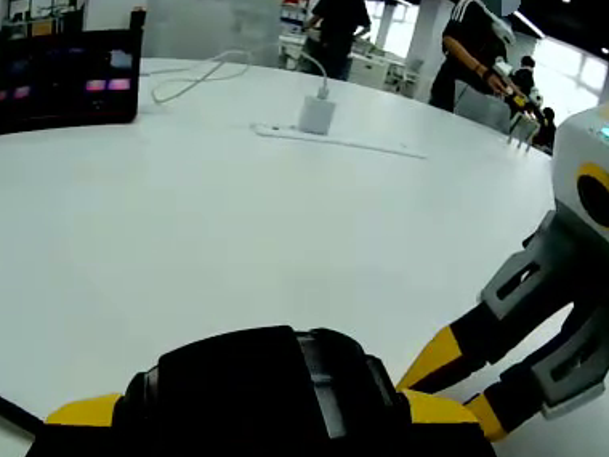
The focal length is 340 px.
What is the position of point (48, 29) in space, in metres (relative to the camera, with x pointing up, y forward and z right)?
(3.042, 3.292, -3.652)

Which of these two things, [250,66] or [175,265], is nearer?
[175,265]

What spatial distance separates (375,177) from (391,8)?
662.1 centimetres

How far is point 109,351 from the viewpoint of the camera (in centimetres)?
14.4

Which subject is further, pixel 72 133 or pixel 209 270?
pixel 72 133

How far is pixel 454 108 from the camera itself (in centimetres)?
132.8

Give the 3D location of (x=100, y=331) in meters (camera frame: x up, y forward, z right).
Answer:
(-0.055, 0.152, -0.109)

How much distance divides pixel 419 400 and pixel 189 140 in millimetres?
372

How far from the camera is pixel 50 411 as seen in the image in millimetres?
106

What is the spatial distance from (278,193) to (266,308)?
0.145m

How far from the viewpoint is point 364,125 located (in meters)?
0.626

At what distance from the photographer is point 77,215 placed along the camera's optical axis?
0.221 meters

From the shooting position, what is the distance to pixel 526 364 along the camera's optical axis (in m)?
0.119

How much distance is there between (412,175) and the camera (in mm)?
466

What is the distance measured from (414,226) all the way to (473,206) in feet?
0.551

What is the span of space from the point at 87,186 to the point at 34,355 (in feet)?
0.575

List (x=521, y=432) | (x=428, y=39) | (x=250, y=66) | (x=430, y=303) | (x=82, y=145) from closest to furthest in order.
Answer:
(x=521, y=432) → (x=430, y=303) → (x=82, y=145) → (x=250, y=66) → (x=428, y=39)

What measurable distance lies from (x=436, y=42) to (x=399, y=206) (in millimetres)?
6105

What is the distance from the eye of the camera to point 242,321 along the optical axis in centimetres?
18.8

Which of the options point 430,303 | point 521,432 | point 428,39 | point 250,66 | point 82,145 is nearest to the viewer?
point 521,432

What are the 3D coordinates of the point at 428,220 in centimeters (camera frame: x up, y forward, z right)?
(1.0, 36.4, 14.0)

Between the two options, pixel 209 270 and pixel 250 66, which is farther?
pixel 250 66

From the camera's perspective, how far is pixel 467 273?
0.975ft
